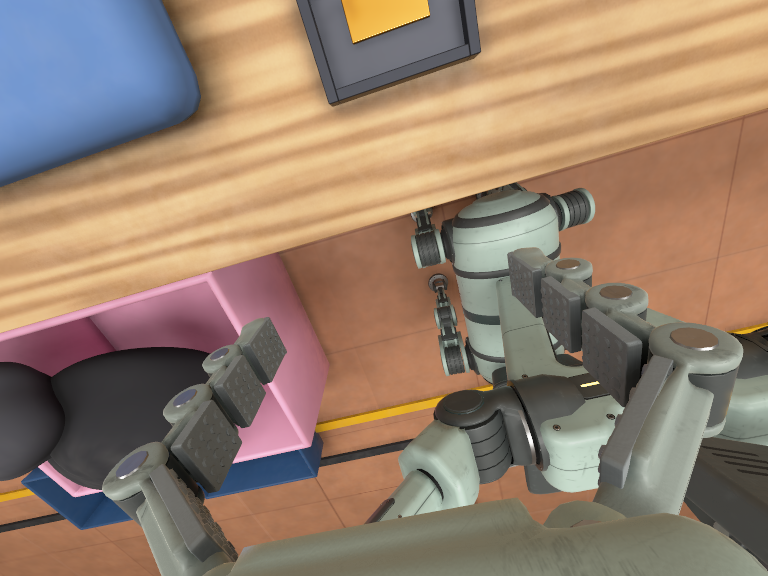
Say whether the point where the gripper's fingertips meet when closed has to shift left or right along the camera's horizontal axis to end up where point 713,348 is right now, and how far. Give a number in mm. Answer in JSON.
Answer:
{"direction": "right", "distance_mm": 67}

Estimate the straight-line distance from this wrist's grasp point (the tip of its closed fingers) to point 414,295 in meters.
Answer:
1.34

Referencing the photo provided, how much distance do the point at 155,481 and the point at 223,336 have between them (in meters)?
1.65

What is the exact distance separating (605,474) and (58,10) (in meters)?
0.57

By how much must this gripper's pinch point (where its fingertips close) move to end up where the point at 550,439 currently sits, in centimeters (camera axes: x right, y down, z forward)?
(19.2, 16.9, 20.8)

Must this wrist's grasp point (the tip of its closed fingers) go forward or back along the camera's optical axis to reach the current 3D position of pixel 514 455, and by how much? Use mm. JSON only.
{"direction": "forward", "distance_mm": 257}

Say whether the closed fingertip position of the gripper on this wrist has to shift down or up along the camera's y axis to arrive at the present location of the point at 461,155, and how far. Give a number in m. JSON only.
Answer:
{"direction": "up", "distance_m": 0.225}

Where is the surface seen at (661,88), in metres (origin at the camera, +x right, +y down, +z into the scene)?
(0.420, -0.302, 0.462)

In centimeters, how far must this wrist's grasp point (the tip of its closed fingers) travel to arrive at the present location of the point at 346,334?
145.2

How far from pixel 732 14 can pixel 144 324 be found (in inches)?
80.84

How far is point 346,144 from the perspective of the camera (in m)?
0.49

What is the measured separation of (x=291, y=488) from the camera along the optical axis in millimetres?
2098

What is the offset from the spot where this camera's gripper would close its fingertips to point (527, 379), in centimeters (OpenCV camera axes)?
(19.8, 12.0, 27.8)

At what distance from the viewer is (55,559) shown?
96.46 inches

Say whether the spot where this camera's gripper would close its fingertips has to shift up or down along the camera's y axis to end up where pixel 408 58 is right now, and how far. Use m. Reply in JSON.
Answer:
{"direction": "up", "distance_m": 0.333}

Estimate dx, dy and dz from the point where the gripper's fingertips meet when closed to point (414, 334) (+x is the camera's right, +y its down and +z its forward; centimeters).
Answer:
(15.5, 23.1, 142.4)

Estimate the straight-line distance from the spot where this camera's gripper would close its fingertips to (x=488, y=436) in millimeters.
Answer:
323

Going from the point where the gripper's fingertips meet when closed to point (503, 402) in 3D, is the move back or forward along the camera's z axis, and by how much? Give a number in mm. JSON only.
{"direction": "forward", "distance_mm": 254}

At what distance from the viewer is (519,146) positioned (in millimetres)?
494

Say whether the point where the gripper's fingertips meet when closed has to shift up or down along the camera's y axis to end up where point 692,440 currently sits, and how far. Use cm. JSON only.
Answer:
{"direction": "down", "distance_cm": 2.0}
